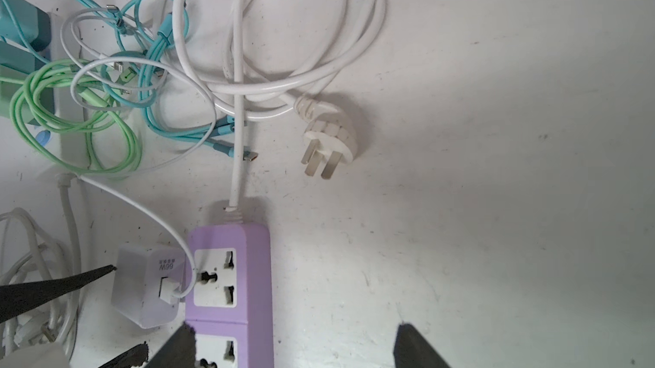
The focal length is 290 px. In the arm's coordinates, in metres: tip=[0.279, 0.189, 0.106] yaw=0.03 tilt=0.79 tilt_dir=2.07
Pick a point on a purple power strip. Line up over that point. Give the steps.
Purple power strip: at (244, 321)
Going straight down, the gripper lands at: (357, 291)
Error right in the image: about -0.061 m
Error up in the image: about -0.015 m
Image right, in the arm's axes = (cos(yaw), sin(yaw)) = (cos(0.03), sin(0.03)) = (1.000, 0.030)
Image up, in the arm's axes = (-sin(yaw), cos(yaw)) = (-0.030, 1.000)
Move = error right * image right + error up * image up = -0.061 * (1.000, 0.030) + (-0.015) * (-0.030, 1.000) = (-0.061, -0.017) m
Goal = tip + move = (0.279, 0.189) + (-0.061, -0.017) = (0.218, 0.172) m
Distance to move = sqrt((-0.061)^2 + (-0.017)^2) = 0.063 m
Lined up already (within 0.02 m)? 0.063 >= 0.02, so no
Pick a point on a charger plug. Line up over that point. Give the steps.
Charger plug: at (149, 267)
Going straight down, the gripper lands at: (357, 291)
Error right in the image: about -0.137 m
Error up in the image: about 0.012 m
Image right, in the arm's axes = (cos(yaw), sin(yaw)) = (cos(0.03), sin(0.03)) = (1.000, 0.030)
Image up, in the arm's axes = (-sin(yaw), cos(yaw)) = (-0.030, 1.000)
Move = error right * image right + error up * image up = -0.137 * (1.000, 0.030) + 0.012 * (-0.030, 1.000) = (-0.137, 0.008) m
Goal = tip + move = (0.279, 0.189) + (-0.137, 0.008) = (0.142, 0.197) m
Distance to move = sqrt((-0.137)^2 + 0.008^2) = 0.137 m
Lined up already (within 0.02 m)? 0.137 >= 0.02, so no
